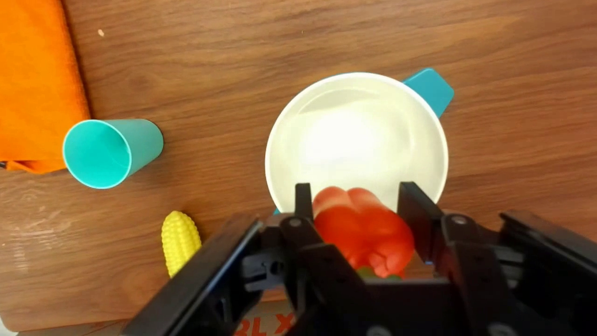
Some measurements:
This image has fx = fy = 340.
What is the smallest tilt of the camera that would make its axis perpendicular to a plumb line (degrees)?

77 degrees

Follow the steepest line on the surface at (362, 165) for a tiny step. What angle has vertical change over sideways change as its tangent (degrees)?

2 degrees

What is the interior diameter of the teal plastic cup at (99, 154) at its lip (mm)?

46 mm

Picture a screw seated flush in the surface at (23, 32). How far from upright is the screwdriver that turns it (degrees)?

3 degrees

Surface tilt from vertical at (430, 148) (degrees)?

11 degrees

